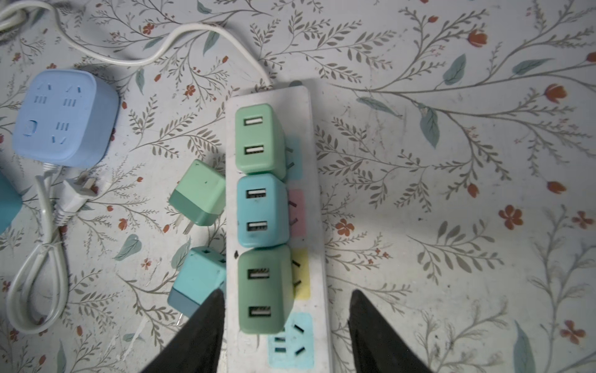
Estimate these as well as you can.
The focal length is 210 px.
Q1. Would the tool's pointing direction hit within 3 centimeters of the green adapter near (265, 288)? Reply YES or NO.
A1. YES

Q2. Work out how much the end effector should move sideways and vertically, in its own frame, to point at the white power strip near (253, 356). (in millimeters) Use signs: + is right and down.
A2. [-23, 87]

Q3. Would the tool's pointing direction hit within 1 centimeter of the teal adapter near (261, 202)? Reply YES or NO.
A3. NO

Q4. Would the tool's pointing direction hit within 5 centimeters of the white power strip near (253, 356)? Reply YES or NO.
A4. NO

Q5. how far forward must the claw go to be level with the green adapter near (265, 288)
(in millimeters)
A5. 16

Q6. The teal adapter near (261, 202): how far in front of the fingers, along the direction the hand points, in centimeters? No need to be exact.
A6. 4

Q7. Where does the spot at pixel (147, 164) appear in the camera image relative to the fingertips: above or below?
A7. above

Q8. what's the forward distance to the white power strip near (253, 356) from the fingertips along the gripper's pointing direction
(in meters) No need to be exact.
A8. 0.02

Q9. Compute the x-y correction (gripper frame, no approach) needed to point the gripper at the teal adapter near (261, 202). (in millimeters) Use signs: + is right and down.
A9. [-13, -22]

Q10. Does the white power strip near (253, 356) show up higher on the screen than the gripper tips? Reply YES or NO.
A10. NO

